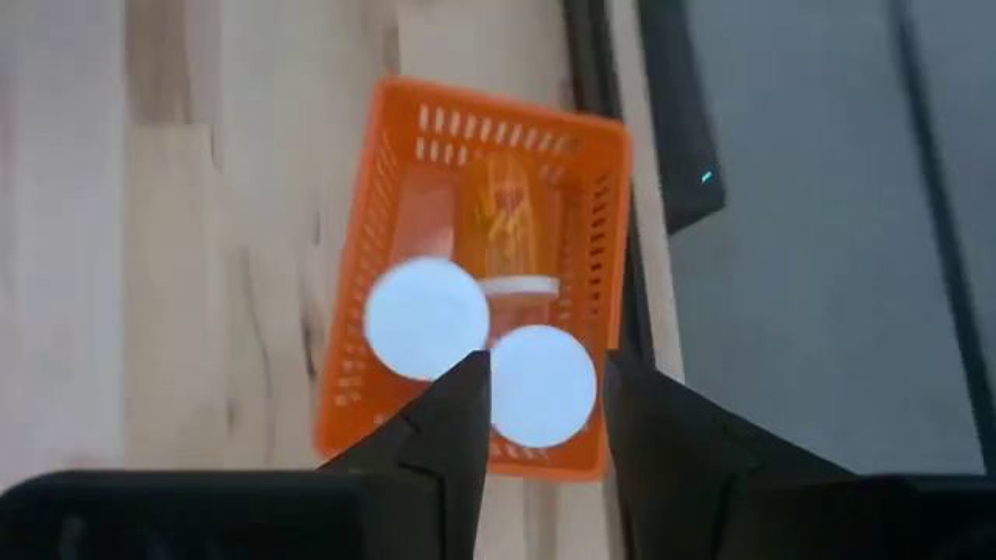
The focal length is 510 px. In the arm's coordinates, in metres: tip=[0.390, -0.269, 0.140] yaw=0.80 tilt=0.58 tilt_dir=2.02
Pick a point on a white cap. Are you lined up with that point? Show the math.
White cap: pixel (427, 318)
Spot straight below the gripper: (456, 373)
Gap right in the picture ≈ -0.020 m
Gap up in the picture ≈ 0.020 m
Picture right, in the arm's axes = (cos(yaw), sin(yaw)) = (cos(0.80), sin(0.80)) = (0.697, 0.717)
Picture up, in the arm's axes = (-sin(yaw), cos(yaw)) = (-0.717, 0.697)
Move = gap right * picture right + gap up * picture up = -0.020 * (0.697, 0.717) + 0.020 * (-0.717, 0.697) = (-0.028, 0.000) m
Goal = tip + move = (0.390, -0.269) + (-0.028, 0.000) = (0.362, -0.269) m
Distance to move = sqrt((-0.028)^2 + 0.000^2) = 0.028 m
Lined up (within 0.02 m)? 0.028 >= 0.02, so no
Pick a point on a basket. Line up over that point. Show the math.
Basket: pixel (438, 125)
Spot straight below the gripper: (456, 373)
Gap right in the picture ≈ -0.015 m
Gap up in the picture ≈ 0.111 m
Picture right, in the arm's axes = (cos(yaw), sin(yaw)) = (cos(0.80), sin(0.80)) = (0.697, 0.717)
Picture up, in the arm's axes = (-sin(yaw), cos(yaw)) = (-0.717, 0.697)
Move = gap right * picture right + gap up * picture up = -0.015 * (0.697, 0.717) + 0.111 * (-0.717, 0.697) = (-0.090, 0.067) m
Goal = tip + move = (0.390, -0.269) + (-0.090, 0.067) = (0.300, -0.202) m
Distance to move = sqrt((-0.090)^2 + 0.067^2) = 0.112 m
Lined up to begin with (within 0.02 m)? 0.112 >= 0.02, so no
